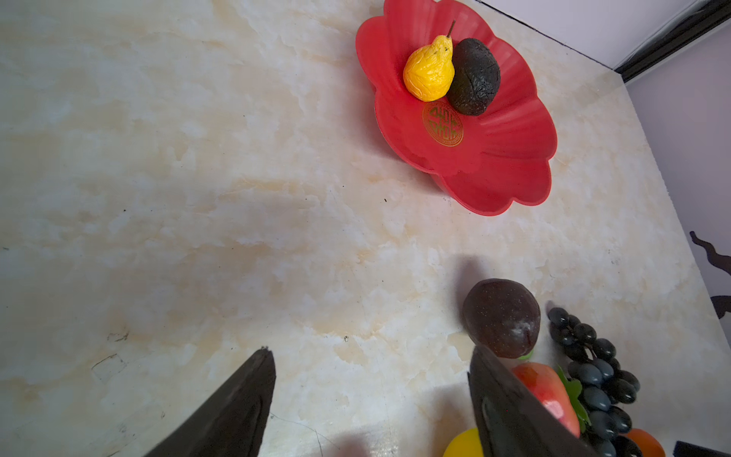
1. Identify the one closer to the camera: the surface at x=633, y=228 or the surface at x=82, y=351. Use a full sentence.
Of the surface at x=633, y=228 and the surface at x=82, y=351, the camera is closer to the surface at x=82, y=351.
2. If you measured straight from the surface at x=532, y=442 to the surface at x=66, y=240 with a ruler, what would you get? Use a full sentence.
The surface at x=66, y=240 lies at a distance from the surface at x=532, y=442 of about 244 millimeters.
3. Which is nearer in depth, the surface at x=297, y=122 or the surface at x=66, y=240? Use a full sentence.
Of the surface at x=297, y=122 and the surface at x=66, y=240, the lower depth value goes to the surface at x=66, y=240.
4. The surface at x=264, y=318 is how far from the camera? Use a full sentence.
Seen from the camera, the surface at x=264, y=318 lies at a depth of 183 millimeters.
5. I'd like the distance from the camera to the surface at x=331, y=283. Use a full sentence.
In camera coordinates, the surface at x=331, y=283 has a depth of 208 millimeters.
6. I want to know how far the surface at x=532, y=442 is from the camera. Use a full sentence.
From the lens, the surface at x=532, y=442 is about 61 millimeters away.
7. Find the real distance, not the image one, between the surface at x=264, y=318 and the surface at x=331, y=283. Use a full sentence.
The surface at x=264, y=318 and the surface at x=331, y=283 sit about 54 millimeters from each other.
